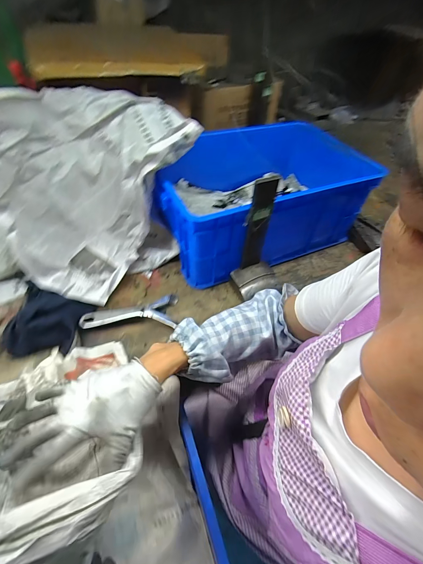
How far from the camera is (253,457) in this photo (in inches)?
17.68

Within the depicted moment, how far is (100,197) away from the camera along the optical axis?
599 mm

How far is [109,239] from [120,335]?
0.25 metres

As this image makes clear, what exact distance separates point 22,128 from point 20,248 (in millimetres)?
197

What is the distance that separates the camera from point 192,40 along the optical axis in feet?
3.49

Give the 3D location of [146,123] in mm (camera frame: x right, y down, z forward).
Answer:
(-141, -346, 575)

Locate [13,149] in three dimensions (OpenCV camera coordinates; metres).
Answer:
(-0.321, -0.216, 0.433)

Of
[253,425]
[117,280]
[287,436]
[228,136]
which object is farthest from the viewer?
[228,136]

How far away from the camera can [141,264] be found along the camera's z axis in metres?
0.64

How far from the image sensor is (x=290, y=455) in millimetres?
251

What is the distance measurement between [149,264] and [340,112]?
4.851ft

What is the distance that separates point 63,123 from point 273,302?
55.6 cm

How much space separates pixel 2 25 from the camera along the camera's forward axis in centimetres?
60.7

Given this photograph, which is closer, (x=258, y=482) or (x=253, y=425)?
(x=258, y=482)

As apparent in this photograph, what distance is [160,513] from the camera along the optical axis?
38.0 centimetres

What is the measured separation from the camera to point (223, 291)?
2.002 feet

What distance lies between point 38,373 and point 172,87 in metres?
0.78

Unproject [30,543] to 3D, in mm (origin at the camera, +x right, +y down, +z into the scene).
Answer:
(-137, 199, 196)

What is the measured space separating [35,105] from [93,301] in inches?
14.22

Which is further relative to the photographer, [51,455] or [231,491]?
[231,491]

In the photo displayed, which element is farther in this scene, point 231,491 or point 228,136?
point 228,136

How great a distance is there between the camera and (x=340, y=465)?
206 millimetres

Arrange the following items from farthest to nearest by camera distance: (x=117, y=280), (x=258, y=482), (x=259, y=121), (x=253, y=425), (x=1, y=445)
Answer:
(x=259, y=121)
(x=117, y=280)
(x=253, y=425)
(x=258, y=482)
(x=1, y=445)
